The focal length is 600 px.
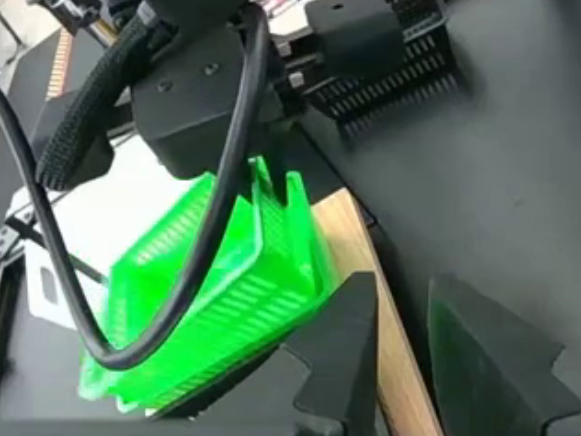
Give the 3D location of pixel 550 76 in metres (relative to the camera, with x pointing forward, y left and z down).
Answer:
(0.452, -0.208, -0.113)

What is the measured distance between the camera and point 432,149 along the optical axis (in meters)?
0.479

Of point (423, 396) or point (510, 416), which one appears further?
point (423, 396)

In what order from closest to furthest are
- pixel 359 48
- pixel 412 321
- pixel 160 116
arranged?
pixel 160 116
pixel 359 48
pixel 412 321

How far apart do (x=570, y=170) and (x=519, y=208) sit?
45mm

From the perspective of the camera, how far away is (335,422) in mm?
57

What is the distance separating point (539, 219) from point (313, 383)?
14.30 inches

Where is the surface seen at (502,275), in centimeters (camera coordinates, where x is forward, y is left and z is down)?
(38.3, -14.1, 3.8)

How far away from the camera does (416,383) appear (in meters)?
0.330

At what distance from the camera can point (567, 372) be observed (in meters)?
0.066

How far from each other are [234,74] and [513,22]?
381mm

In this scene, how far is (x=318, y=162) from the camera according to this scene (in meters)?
0.551

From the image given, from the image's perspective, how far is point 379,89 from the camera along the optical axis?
541 mm

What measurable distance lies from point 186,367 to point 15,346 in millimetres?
404

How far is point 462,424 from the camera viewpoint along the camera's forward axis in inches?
3.26

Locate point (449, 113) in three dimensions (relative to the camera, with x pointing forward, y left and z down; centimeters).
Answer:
(49.3, -13.6, -8.9)

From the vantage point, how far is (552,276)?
0.362 meters

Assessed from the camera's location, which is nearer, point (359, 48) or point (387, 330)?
point (359, 48)

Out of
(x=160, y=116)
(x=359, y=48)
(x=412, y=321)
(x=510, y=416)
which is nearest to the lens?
(x=510, y=416)

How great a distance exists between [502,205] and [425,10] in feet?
0.836

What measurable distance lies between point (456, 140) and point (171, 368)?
279 millimetres

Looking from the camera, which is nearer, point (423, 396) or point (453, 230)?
point (423, 396)

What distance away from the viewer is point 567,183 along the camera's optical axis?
39.2cm
